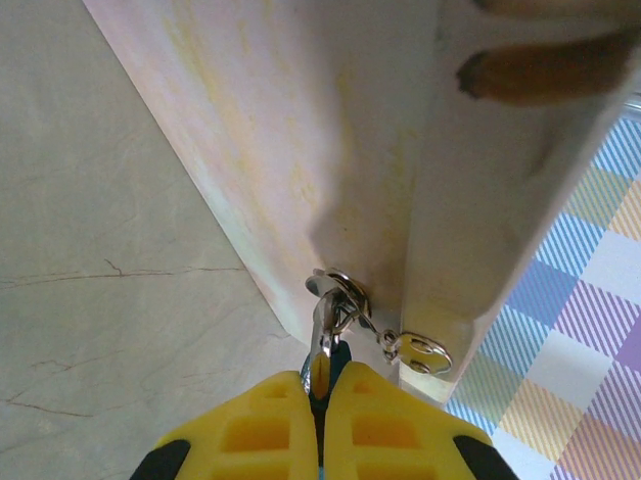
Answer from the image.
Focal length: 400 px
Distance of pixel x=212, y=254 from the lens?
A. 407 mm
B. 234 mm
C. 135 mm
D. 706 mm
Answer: C.
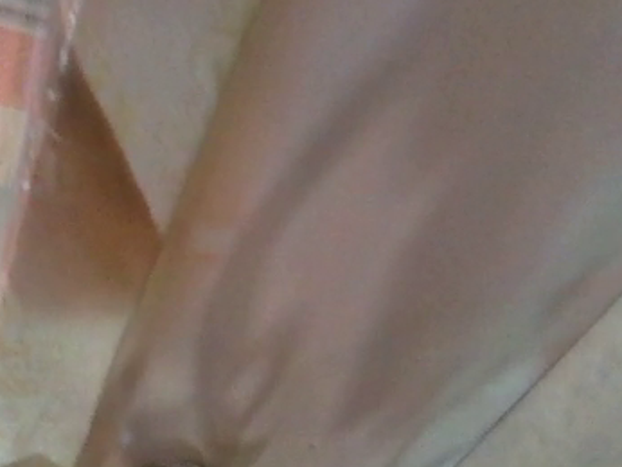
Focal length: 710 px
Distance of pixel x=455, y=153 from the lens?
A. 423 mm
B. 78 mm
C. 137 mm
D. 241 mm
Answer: B.
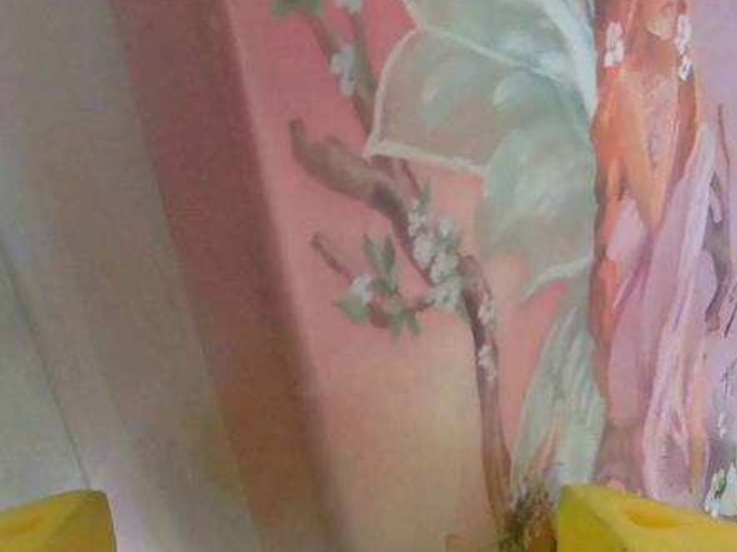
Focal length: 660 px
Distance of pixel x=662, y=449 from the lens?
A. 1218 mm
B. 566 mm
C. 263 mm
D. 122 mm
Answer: D.
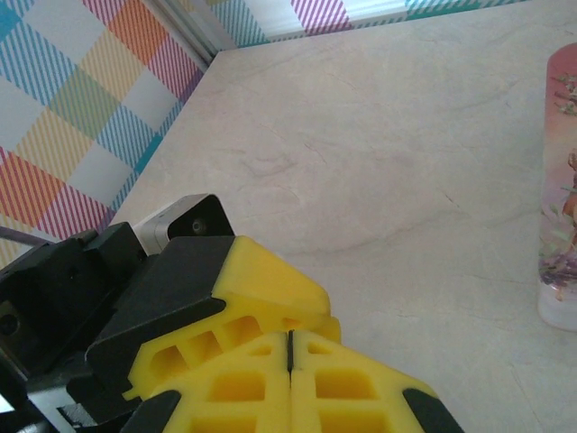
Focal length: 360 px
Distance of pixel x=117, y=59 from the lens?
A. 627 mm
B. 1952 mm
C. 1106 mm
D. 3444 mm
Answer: A.
